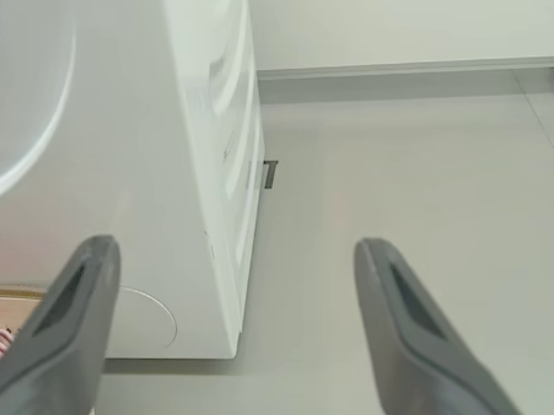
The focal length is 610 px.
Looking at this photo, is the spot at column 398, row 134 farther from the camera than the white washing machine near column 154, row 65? yes
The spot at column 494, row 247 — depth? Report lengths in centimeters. About 81.7 cm from the camera.
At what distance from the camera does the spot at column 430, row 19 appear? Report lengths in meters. Roughly 1.077 m.
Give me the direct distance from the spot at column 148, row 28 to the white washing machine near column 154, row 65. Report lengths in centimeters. My estimate is 2.7 cm.
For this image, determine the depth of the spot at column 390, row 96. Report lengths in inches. Approximately 48.2 in.
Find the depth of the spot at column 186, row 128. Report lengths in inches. It's about 19.2 in away.
